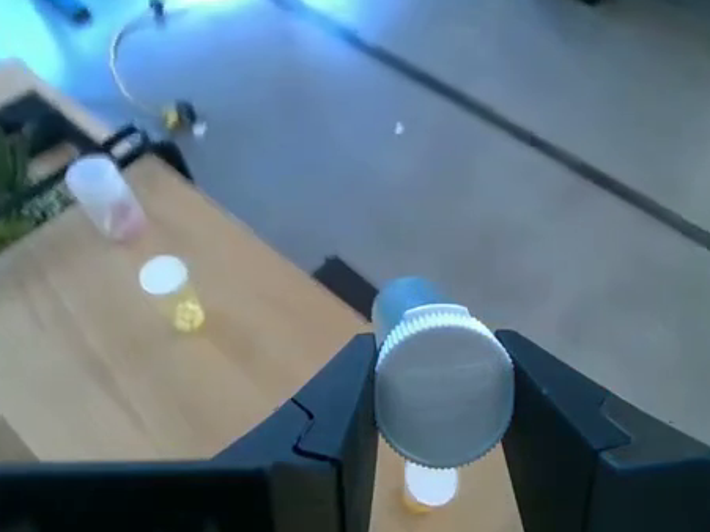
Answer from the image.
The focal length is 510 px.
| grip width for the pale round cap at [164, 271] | 2.7cm |
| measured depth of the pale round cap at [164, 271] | 30.0cm |
